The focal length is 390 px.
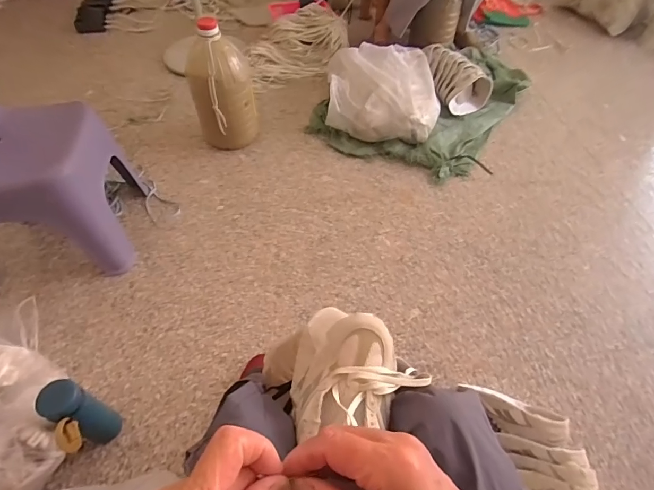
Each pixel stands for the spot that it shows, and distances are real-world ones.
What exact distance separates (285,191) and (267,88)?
0.594 metres

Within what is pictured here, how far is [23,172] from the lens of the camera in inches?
37.11

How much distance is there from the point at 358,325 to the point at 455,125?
4.027 feet

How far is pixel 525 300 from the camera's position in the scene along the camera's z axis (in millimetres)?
1030

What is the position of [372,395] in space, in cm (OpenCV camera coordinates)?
(5.2, 17.2, 44.4)

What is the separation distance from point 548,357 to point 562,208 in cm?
55.6

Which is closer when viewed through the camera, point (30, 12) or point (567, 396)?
point (567, 396)

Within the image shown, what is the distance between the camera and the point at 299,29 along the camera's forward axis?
167.5cm

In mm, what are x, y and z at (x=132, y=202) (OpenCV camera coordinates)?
(-600, -132, 1209)

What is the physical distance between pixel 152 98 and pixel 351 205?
0.897 metres

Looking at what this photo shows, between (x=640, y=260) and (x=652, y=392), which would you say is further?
(x=640, y=260)

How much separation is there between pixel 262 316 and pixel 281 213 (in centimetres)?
35.2

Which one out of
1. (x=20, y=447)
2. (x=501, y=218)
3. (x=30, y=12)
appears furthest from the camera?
(x=30, y=12)

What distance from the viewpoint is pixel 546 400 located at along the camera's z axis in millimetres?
880

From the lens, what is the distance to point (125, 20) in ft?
6.229

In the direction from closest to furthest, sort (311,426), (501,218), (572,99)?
(311,426)
(501,218)
(572,99)

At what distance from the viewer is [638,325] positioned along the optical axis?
3.293 feet

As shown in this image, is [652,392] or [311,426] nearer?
[311,426]

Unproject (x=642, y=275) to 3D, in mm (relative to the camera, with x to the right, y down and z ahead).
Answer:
(884, 86, 1088)

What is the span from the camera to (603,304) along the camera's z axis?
1.039 metres

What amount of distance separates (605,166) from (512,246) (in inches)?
23.42

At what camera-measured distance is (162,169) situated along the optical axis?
4.250 feet

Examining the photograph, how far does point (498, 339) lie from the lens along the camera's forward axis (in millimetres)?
963
